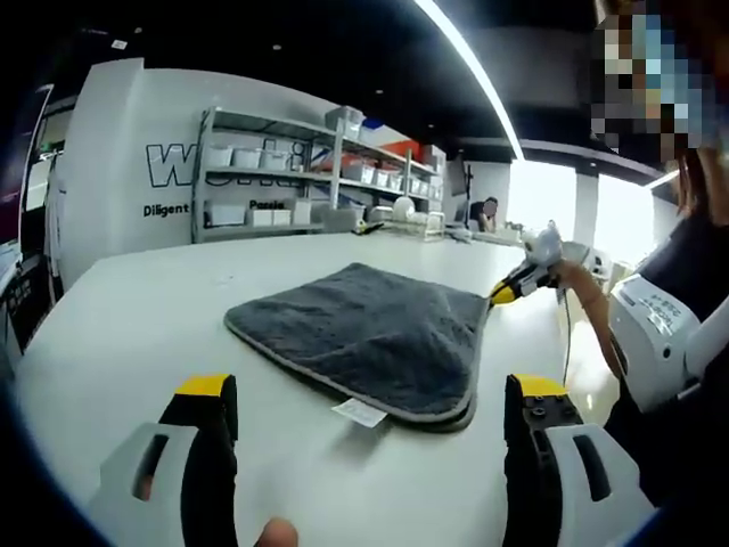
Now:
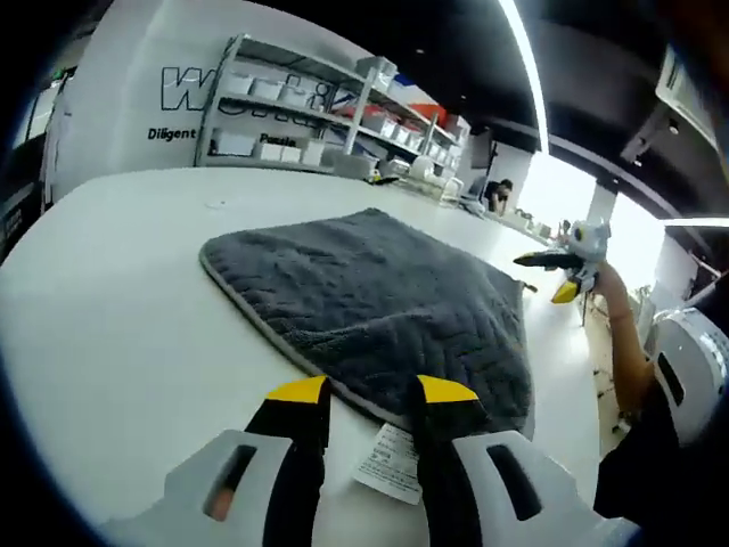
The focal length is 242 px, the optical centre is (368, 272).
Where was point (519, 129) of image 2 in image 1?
[492, 143]
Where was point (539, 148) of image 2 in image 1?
[514, 157]
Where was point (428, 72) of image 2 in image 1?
[393, 110]
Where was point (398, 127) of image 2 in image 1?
[376, 171]
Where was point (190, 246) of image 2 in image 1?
[211, 315]
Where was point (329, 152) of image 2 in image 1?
[317, 209]
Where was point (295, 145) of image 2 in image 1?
[284, 207]
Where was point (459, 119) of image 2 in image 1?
[433, 148]
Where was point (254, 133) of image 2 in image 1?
[243, 201]
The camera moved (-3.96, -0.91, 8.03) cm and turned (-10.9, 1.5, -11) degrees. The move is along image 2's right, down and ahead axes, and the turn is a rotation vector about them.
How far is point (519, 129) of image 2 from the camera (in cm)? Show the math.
Match in image 1: (492, 143)
Lens distortion: too large to triangulate
Depth ≈ 401.2 cm
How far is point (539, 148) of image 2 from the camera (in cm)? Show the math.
Match in image 1: (514, 157)
Lens distortion: too large to triangulate
Depth ≈ 425.2 cm
